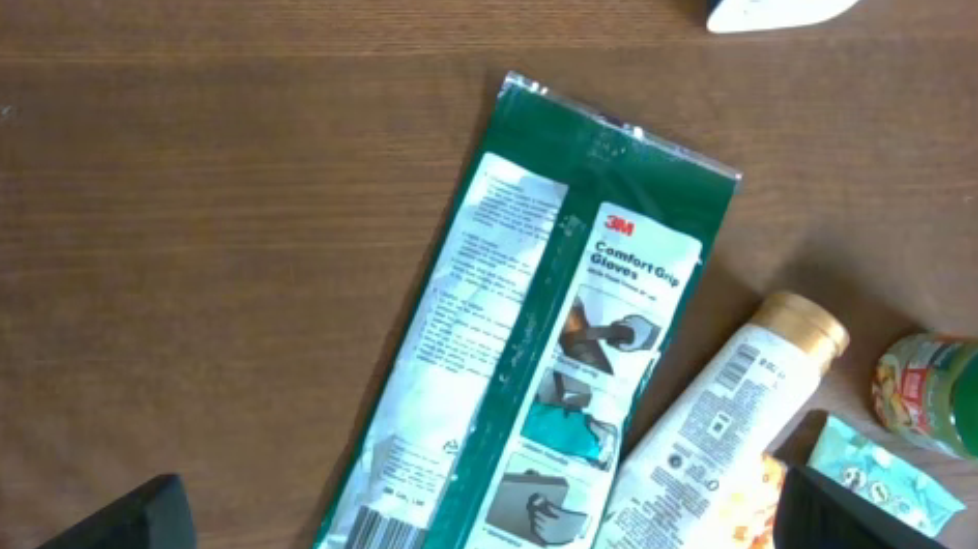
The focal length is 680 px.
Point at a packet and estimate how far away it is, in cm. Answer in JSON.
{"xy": [456, 531], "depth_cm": 34.7}
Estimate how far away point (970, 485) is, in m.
0.42
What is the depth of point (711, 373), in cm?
36.4
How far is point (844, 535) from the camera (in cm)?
7.9
